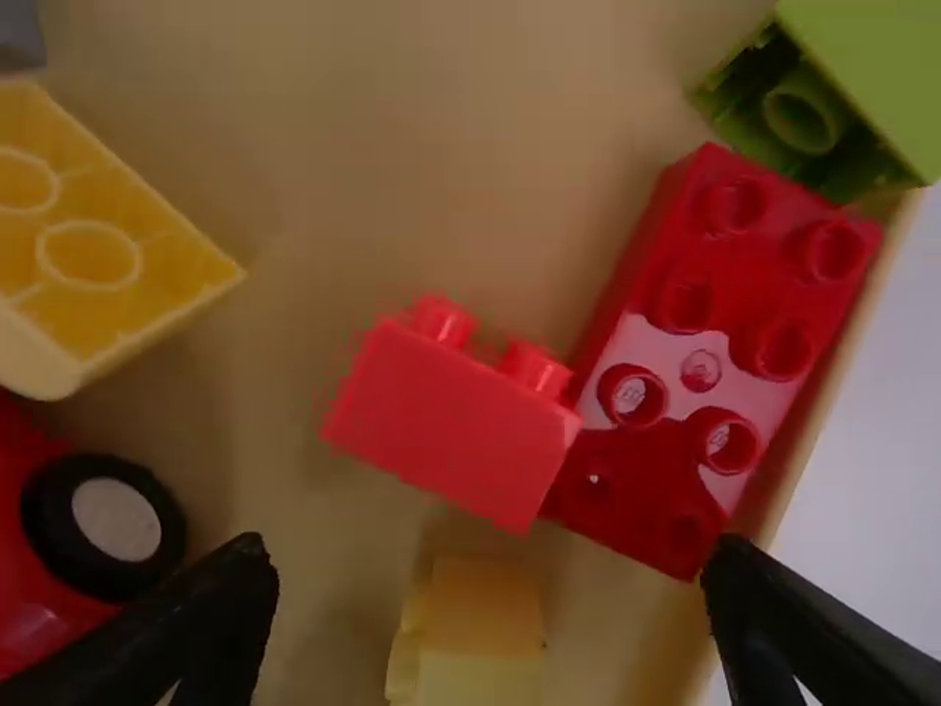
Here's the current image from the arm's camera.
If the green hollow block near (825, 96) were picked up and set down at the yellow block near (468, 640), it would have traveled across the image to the left.
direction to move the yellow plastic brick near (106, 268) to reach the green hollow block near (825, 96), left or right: right
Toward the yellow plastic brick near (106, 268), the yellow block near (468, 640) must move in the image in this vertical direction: up.
